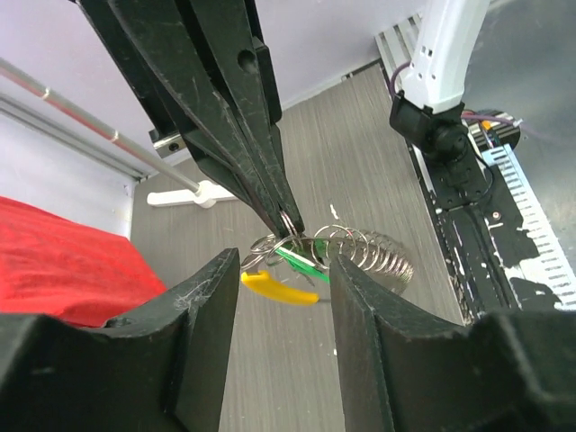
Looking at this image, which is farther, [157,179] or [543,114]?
[157,179]

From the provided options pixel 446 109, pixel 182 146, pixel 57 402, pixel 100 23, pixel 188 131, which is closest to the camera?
pixel 57 402

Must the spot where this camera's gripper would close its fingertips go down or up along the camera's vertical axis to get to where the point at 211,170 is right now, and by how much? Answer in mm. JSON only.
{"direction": "up", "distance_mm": 44}

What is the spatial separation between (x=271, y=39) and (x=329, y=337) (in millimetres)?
564

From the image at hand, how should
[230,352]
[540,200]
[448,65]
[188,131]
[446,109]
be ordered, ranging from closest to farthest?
[188,131]
[448,65]
[446,109]
[540,200]
[230,352]

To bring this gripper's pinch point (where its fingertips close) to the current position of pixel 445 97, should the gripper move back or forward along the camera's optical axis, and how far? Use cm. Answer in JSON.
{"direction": "forward", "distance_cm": 26.9}

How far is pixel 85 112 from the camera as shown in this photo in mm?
542

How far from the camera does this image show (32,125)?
773mm

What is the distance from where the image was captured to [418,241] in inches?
21.08

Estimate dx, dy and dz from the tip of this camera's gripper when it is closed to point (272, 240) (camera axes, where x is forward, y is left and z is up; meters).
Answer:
(0.020, 0.006, 0.006)

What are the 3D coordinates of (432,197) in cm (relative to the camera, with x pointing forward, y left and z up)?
(54.7, -22.4, 3.1)

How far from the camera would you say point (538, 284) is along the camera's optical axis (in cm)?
44.0

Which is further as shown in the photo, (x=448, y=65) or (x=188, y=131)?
(x=448, y=65)

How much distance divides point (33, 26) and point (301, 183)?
54.6 centimetres

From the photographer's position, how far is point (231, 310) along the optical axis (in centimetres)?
13.1

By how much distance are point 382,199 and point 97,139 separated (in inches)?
27.91

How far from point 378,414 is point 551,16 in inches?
28.30

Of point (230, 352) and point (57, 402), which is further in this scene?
point (230, 352)

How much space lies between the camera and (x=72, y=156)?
2.782 ft

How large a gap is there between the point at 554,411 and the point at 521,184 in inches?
21.86

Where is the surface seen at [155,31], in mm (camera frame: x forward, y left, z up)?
(133, 51, 71)

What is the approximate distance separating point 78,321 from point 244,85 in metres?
0.355

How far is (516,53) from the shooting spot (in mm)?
559

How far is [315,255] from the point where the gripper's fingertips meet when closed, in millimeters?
22

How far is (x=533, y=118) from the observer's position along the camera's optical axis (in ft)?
1.680

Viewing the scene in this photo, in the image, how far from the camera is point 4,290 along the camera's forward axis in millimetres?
359

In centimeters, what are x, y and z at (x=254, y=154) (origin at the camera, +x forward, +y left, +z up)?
(15.7, 1.5, 2.8)
